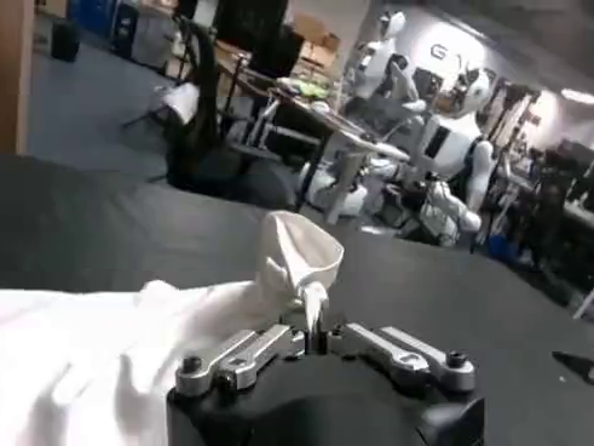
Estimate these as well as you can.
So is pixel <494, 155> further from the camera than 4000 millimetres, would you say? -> no
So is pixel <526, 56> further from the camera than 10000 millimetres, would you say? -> no
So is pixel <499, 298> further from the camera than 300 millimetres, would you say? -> yes
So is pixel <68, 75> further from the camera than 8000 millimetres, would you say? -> no
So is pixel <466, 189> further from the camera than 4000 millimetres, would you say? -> no
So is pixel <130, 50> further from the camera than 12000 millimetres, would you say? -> no
